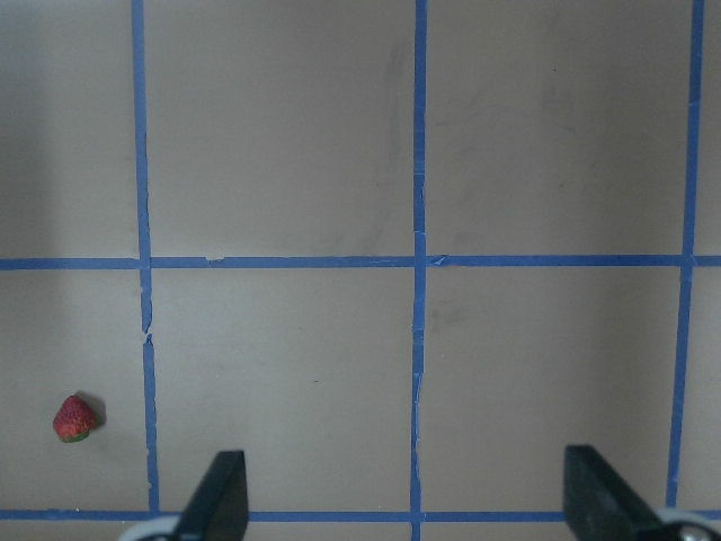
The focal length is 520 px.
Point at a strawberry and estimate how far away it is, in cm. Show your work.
Position in the image: (73, 422)
Opposite edges: (59, 410), (88, 433)
Size in the image = √((88 - 59)² + (433 - 410)²) = 37 px
True size ≈ 3.2 cm
Depth = focal length × true size / size in the image = 520 × 3.2 / 37 = 45.0 cm
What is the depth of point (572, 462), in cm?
13.9
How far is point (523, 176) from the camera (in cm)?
45.3
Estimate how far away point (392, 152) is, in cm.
45.2
